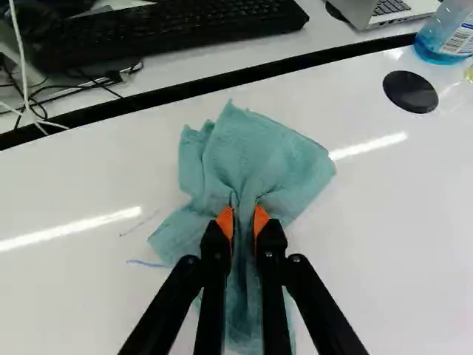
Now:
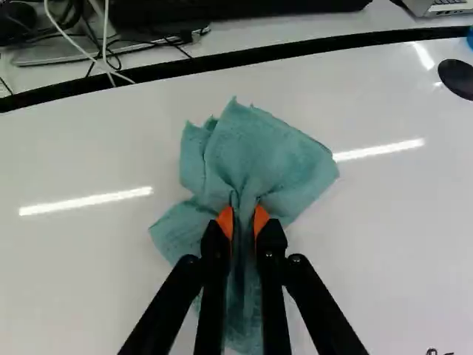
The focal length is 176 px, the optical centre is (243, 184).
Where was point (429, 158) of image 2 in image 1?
[378, 185]
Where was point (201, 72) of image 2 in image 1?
[136, 110]
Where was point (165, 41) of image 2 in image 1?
[93, 84]
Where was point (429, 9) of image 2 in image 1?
[370, 22]
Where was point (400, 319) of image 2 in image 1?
out of view
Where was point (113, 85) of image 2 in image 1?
[45, 133]
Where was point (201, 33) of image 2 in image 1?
[131, 72]
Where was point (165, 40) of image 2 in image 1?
[93, 82]
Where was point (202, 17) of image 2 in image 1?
[135, 53]
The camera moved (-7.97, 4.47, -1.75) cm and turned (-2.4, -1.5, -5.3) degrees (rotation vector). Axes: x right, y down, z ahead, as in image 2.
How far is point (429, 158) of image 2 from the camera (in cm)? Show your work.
Same point in image 1: (378, 185)
Lens distortion: too large to triangulate
Depth by eye ≈ 23.8 cm
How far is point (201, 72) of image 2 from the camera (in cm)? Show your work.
Same point in image 1: (136, 110)
Lens distortion: small
With the camera's turn undone = (136, 110) rotated by (2.4, 1.5, 5.3) degrees = (148, 93)
Shift in x = 148 - 201 = -53 px
Pixels from centre = 148 - 243 = -95 px
Depth = (focal length × move right - pixels from centre × move ahead) / shift = (176 × (-7.97) - (-95) × (-1.75)) / (-53) = (-1402.72 - 166.25) / (-53) = -1568.97 / (-53) = 29.6 cm
